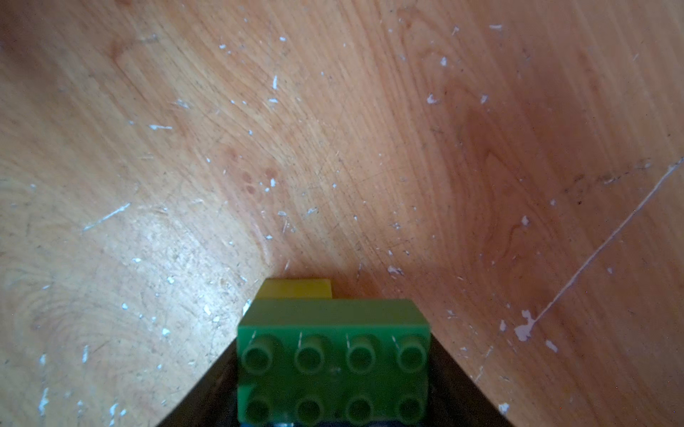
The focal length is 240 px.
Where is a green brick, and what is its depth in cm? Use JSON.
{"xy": [333, 358], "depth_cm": 7.2}
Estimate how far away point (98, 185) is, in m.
0.103
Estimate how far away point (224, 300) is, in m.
0.113
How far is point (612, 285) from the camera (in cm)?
14.0
